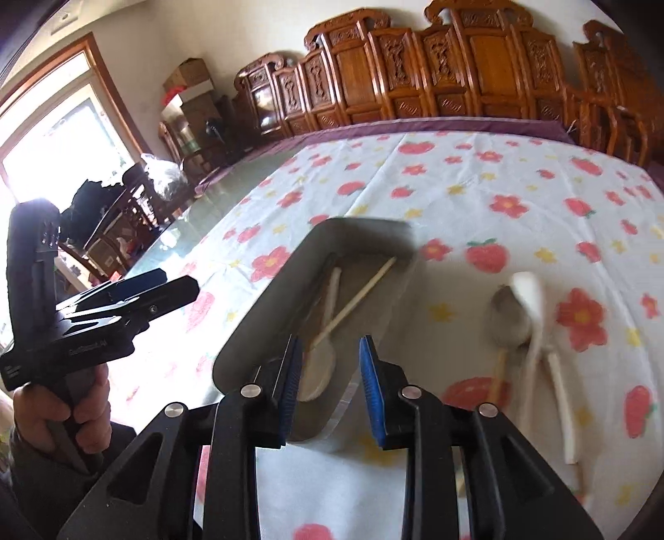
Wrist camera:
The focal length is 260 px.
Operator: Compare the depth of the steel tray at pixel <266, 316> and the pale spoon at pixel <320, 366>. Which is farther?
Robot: the steel tray
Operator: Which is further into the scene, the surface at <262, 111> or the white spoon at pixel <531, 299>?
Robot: the surface at <262, 111>
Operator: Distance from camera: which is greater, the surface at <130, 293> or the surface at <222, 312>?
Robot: the surface at <222, 312>
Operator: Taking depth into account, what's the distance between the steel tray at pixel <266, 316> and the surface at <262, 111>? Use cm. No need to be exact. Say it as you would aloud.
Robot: one hundred seventy-eight centimetres
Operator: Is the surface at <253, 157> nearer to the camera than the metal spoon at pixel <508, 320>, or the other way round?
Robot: the metal spoon at pixel <508, 320>
